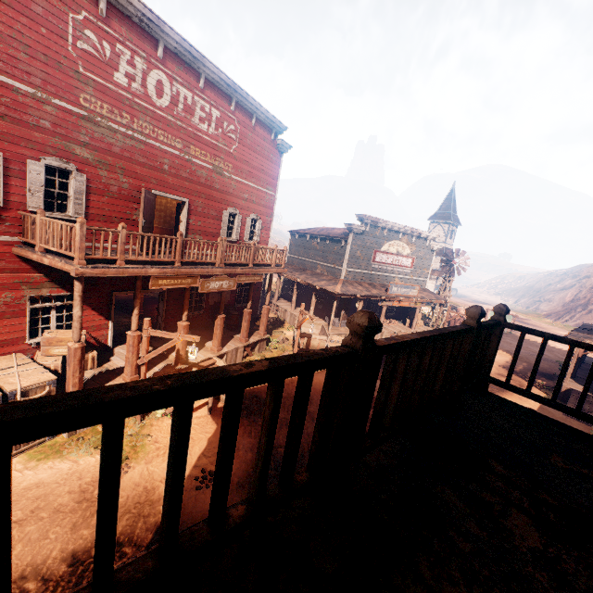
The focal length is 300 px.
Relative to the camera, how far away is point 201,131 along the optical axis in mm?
13008

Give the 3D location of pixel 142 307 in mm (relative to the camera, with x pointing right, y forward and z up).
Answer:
(-8496, 16328, -587)

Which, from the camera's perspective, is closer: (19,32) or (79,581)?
(79,581)

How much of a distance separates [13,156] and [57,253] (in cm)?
280

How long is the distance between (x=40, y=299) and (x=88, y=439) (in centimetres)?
463

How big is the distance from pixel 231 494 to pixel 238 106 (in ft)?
52.5

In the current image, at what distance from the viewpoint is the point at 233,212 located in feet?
52.2

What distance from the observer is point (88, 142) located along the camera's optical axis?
9.39 m

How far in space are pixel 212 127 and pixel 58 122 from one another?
6.34 m

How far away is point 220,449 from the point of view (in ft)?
3.83

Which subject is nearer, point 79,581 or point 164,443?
point 79,581

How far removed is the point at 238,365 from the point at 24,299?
11115 millimetres

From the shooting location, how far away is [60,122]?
8.67m

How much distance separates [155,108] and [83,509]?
12444 millimetres

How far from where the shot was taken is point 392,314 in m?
24.8

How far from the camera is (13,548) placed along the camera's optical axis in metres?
5.43

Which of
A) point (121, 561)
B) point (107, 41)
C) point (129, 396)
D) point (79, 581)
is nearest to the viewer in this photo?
point (129, 396)

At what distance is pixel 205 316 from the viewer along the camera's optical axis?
52.4ft

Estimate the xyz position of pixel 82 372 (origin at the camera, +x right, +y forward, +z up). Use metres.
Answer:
(-5.88, 8.13, -2.07)

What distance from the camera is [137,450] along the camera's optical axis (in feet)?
26.7

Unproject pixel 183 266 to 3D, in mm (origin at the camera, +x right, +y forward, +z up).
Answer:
(-3779, 9953, 1011)

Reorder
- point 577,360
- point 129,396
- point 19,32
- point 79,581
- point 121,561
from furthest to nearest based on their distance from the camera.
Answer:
point 577,360 > point 19,32 > point 121,561 > point 79,581 > point 129,396

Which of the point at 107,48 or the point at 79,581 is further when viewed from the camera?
the point at 107,48
